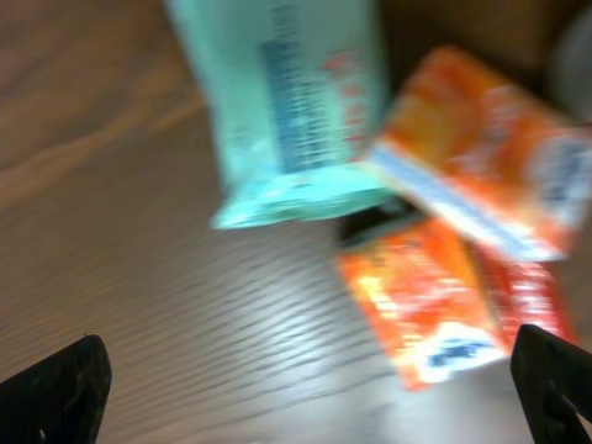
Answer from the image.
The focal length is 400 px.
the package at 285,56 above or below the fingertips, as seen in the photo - above
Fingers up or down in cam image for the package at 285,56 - up
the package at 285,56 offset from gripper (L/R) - left by 0.006 meters
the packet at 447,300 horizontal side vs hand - right
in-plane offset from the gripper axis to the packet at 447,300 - right by 0.060 meters, down by 0.028 meters
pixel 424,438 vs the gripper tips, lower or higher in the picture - lower
